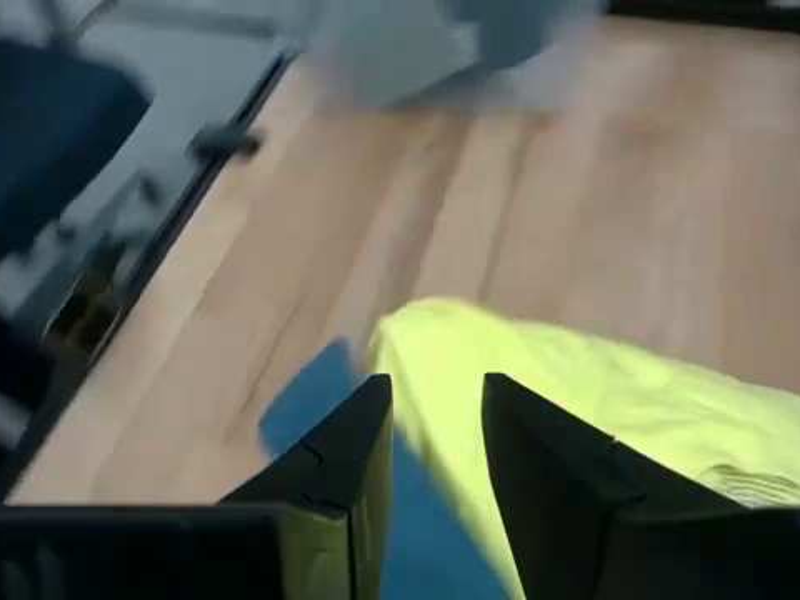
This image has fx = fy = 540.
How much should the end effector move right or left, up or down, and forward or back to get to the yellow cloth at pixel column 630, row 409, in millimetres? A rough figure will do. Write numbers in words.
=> right one hundred millimetres, down seventy-two millimetres, forward one hundred eleven millimetres
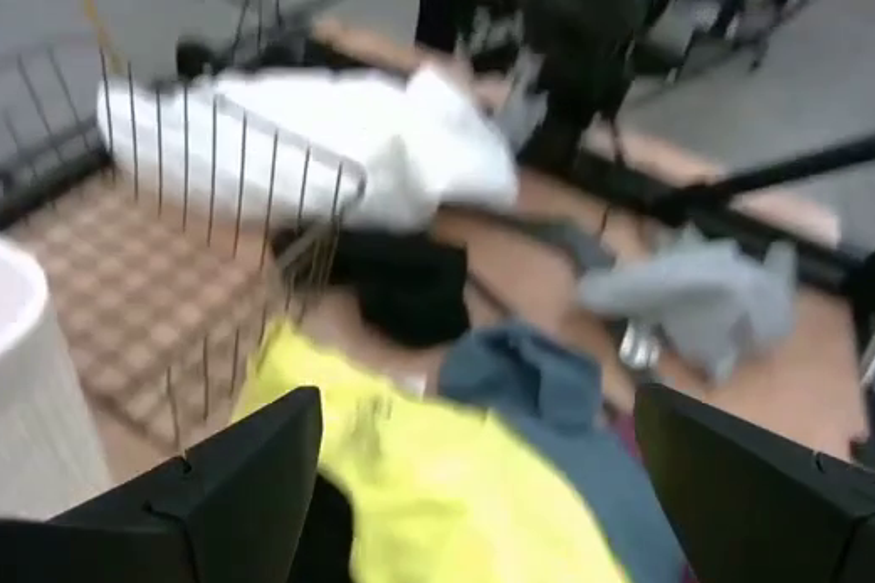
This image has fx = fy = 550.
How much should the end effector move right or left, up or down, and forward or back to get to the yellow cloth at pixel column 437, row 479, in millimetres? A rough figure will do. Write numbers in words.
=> left three millimetres, down one hundred forty millimetres, forward one hundred fifty-eight millimetres
